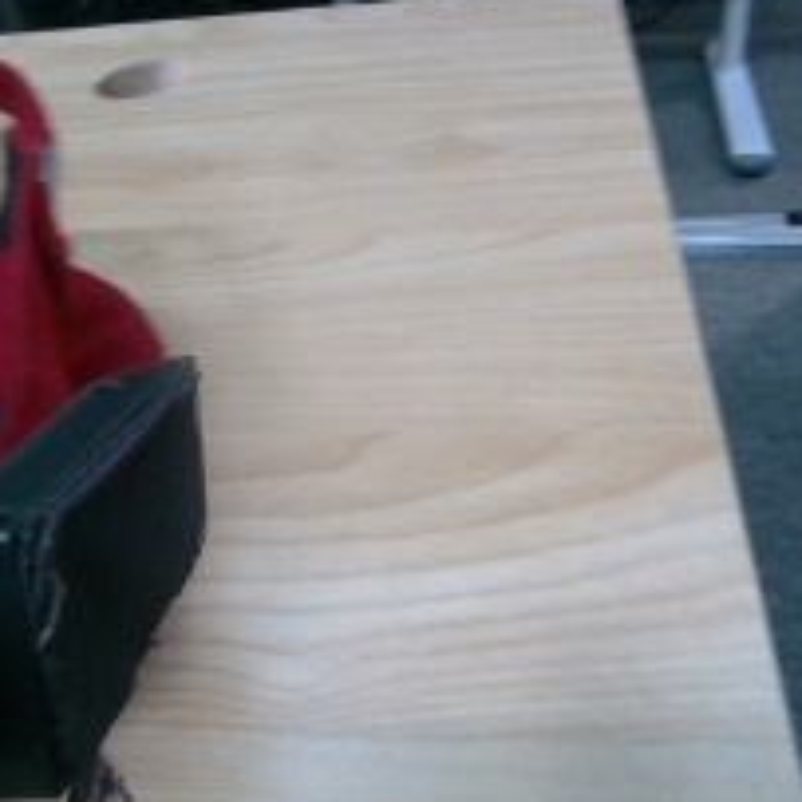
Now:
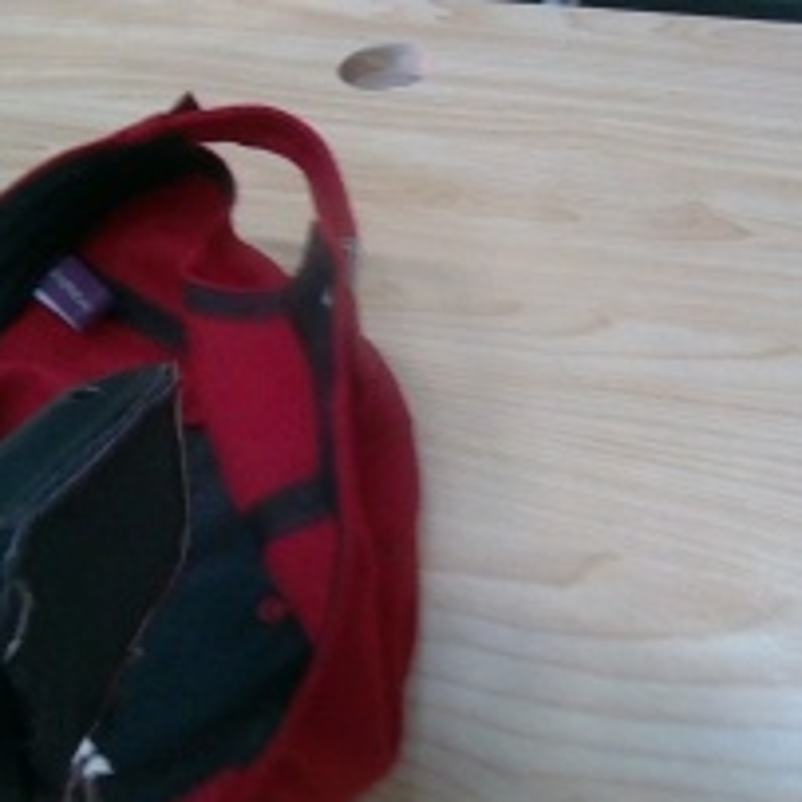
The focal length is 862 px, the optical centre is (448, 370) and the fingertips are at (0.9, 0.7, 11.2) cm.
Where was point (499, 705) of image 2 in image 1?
[276, 590]
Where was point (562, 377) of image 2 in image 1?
[328, 293]
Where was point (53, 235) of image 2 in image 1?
out of view
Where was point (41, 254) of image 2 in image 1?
out of view
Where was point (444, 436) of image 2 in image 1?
[209, 365]
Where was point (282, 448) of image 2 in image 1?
out of view
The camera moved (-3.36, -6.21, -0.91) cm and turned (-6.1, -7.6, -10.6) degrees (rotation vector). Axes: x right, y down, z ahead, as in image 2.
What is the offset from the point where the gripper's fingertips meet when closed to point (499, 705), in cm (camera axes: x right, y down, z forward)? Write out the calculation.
Same point in image 1: (276, 590)
Lens distortion: small
With the camera's turn undone = (276, 590) rotated by (6.1, 7.6, 10.6) degrees = (367, 468)
Shift in y = 468 − 705 = -237 px
Pixels from centre = 468 − 370 = 98 px
Depth = (focal length × move down − pixels from centre × move ahead) / shift = (862 × (-6.21) − 98 × (-0.91)) / (-237) = (-5353.02 − (-89.18)) / (-237) = -5263.84 / (-237) = 22.2 cm
Right of the camera = (x − centre x) × depth / focal length = (499 − 448) × 22.2 / 862 = 1.3 cm
Down from the camera = (y − centre y) × depth / focal length = (705 − 370) × 22.2 / 862 = 8.6 cm
Offset = (right, down, depth) − fingertips = (1.3, 8.6, 22.2) − (0.9, 0.7, 11.2) = (0.4, 7.9, 11.0) cm
Between the fingers? no
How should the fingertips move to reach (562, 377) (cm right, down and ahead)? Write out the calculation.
Same point in image 1: (328, 293)
Lens distortion: small
With the camera's turn undone = (328, 293) rotated by (6.1, 7.6, 10.6) degrees = (466, 190)
Shift in y = 190 − 377 = -187 px
Pixels from centre = 190 − 370 = -180 px
Depth = (focal length × move down − pixels from centre × move ahead) / shift = (862 × (-6.21) − (-180) × (-0.91)) / (-187) = (-5353.02 − 163.8) / (-187) = -5516.82 / (-187) = 29.5 cm
Right of the camera = (x − centre x) × depth / focal length = (562 − 448) × 29.5 / 862 = 3.9 cm
Down from the camera = (y − centre y) × depth / focal length = (377 − 370) × 29.5 / 862 = 0.2 cm
Offset = (right, down, depth) − fingertips = (3.9, 0.2, 29.5) − (0.9, 0.7, 11.2) = (3.0, -0.5, 18.3) cm
Between the fingers? no
